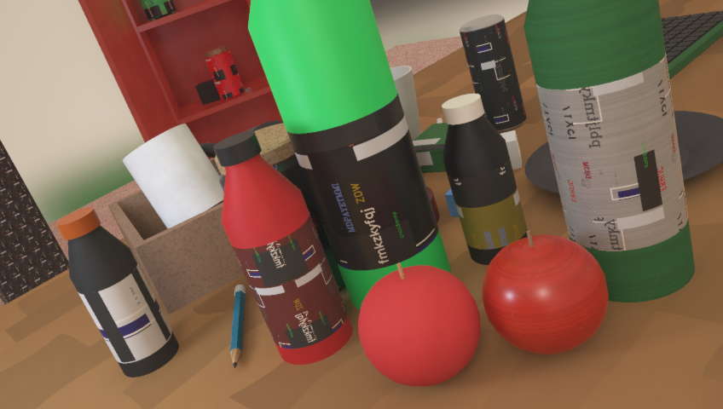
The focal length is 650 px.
Question: Looking at this photo, what's the depth of the pencil at (237, 324)? Report lengths in inches.
Answer: ~21.4 inches

Question: Which of the bottle at (481, 180) and the mug at (175, 175) is the camera farther from?
Answer: the mug

Question: which of the point at (494, 363) and the point at (343, 218) does the camera see from farther away
Answer: the point at (343, 218)

Question: Is the point at (94, 222) located more distant from the camera compared to the point at (650, 194)?
Answer: yes

Question: Estimate the camera's range to the point at (247, 182). Report lengths in inches.
Answer: ~17.1 inches

Question: Out of the point at (290, 277) and the point at (610, 83), which is closer in?
Answer: the point at (610, 83)

